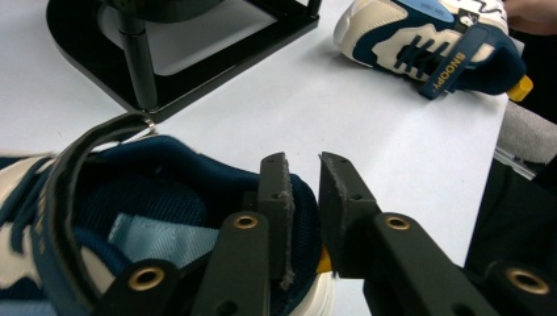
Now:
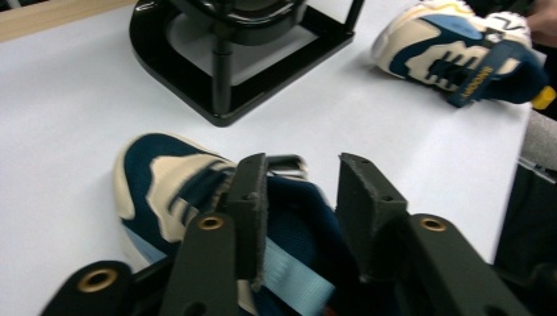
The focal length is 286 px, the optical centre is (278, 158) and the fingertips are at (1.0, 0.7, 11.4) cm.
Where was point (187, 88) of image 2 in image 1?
[110, 78]
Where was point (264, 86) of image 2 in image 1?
[206, 75]
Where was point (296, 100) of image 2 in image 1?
[245, 92]
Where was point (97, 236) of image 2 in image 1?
out of view
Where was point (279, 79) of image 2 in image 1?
[224, 68]
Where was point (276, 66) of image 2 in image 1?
[222, 53]
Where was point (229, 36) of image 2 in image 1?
[136, 11]
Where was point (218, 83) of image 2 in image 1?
[136, 70]
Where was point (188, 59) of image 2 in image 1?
[119, 46]
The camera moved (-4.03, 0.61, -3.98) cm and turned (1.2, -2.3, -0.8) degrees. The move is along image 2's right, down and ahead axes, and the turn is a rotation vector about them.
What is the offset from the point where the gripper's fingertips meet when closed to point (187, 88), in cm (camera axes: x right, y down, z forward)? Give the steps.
Same point in image 1: (110, 78)
Lens distortion: small
With the camera's turn undone = (110, 78) rotated by (-1.2, 2.3, 0.8) degrees = (127, 84)
Parallax in x = 127 - 187 = -60 px
Pixels from centre = 127 - 278 = -151 px
Depth = (focal length × move right - pixels from centre × move ahead) / parallax = (286 × (-4.03) - (-151) × (-3.98)) / (-60) = (-1152.58 - 600.98) / (-60) = -1753.56 / (-60) = 29.2 cm
Right of the camera = (x - centre x) × depth / focal length = (187 - 278) × 29.2 / 286 = -9.3 cm
Down from the camera = (y - centre y) × depth / focal length = (88 - 158) × 29.2 / 286 = -7.1 cm
From the fingertips = (right, down, depth) - fingertips = (-9.3, -7.1, 29.2) - (1.0, 0.7, 11.4) = (-10.3, -7.8, 17.8) cm
Between the fingers? no
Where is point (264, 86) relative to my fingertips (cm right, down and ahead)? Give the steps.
Same point in image 1: (206, 75)
Lens distortion: small
With the camera's turn undone = (206, 75) rotated by (-1.2, 2.3, 0.8) degrees = (220, 81)
Parallax in x = 220 - 264 = -44 px
Pixels from centre = 220 - 278 = -58 px
Depth = (focal length × move right - pixels from centre × move ahead) / parallax = (286 × (-4.03) - (-58) × (-3.98)) / (-44) = (-1152.58 - 230.84) / (-44) = -1383.42 / (-44) = 31.4 cm
Right of the camera = (x - centre x) × depth / focal length = (264 - 278) × 31.4 / 286 = -1.5 cm
Down from the camera = (y - centre y) × depth / focal length = (86 - 158) × 31.4 / 286 = -7.9 cm
From the fingertips = (right, down, depth) - fingertips = (-1.5, -7.9, 31.4) - (1.0, 0.7, 11.4) = (-2.5, -8.6, 20.0) cm
Between the fingers? no
